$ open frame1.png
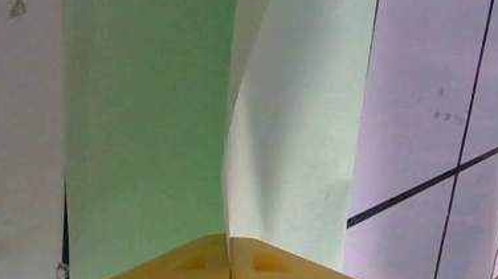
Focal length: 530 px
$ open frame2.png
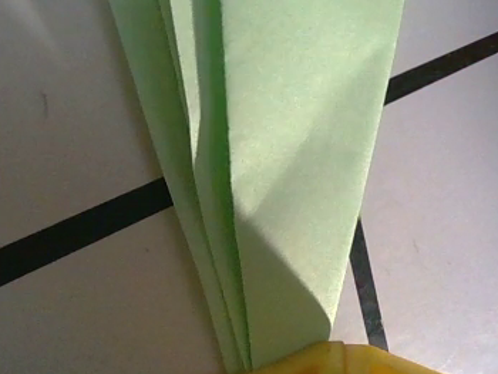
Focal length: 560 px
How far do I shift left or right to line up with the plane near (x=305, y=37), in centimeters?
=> 0.5 left
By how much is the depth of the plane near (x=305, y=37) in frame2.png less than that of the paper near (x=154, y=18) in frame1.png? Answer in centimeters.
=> 2.8
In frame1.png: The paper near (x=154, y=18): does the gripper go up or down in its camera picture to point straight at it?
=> up
